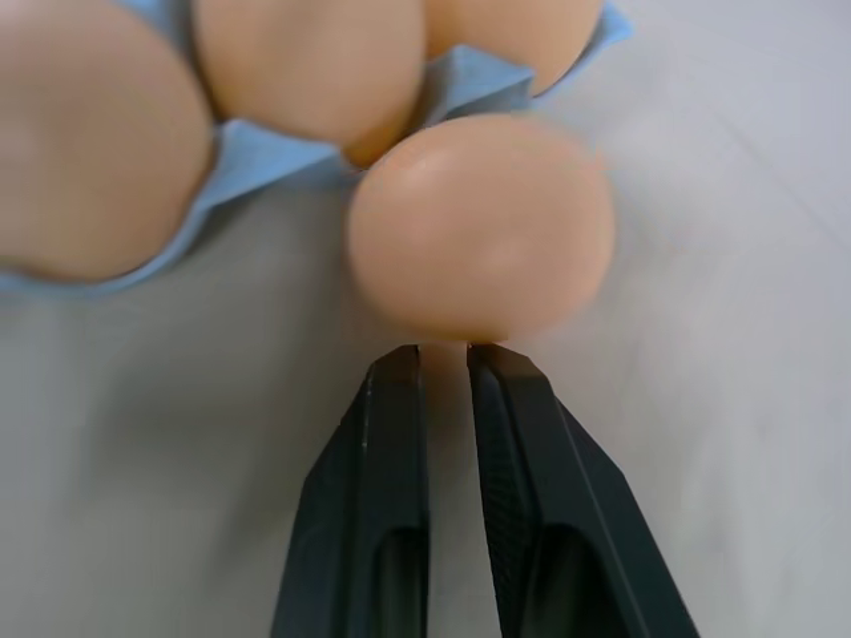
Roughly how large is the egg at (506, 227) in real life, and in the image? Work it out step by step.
Physical span ≈ 4.7 cm
Endpoints: (349, 227), (614, 227)
Span in pixels = 614 - 349 = 265 px
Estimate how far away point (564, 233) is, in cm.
8.3
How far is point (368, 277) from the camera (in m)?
0.09
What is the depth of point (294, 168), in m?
0.09
